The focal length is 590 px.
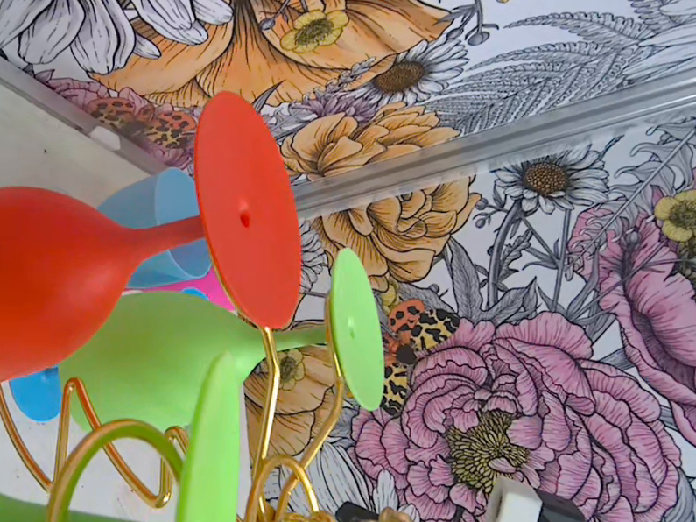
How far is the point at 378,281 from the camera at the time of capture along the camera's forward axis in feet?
3.012

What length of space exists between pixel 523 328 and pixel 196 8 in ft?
1.834

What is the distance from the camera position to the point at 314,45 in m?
0.630

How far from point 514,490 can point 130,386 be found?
0.253m

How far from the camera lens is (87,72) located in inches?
22.66

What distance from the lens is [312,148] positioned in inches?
33.02

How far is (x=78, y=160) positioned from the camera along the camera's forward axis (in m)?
0.576

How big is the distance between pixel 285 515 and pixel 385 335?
687mm

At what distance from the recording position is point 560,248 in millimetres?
864

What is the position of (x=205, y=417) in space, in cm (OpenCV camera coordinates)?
(-2.4, 2.5, 9.7)

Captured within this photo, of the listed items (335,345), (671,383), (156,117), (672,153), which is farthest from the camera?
(672,153)

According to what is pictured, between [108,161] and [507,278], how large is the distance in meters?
0.537

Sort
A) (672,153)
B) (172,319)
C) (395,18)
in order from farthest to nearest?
(672,153) → (395,18) → (172,319)

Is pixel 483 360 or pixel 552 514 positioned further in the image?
pixel 483 360

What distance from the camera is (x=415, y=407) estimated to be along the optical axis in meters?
0.869

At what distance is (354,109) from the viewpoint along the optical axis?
2.499 feet

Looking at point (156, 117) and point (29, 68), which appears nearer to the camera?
point (29, 68)

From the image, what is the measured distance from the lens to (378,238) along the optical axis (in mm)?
932

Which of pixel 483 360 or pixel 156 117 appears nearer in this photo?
pixel 156 117

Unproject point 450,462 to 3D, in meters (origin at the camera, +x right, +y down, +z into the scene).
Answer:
(0.124, 0.251, 0.843)

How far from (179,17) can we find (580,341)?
601 mm

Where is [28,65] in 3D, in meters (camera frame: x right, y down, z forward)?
(-0.316, -0.186, 0.541)

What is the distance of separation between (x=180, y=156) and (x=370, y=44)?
293mm
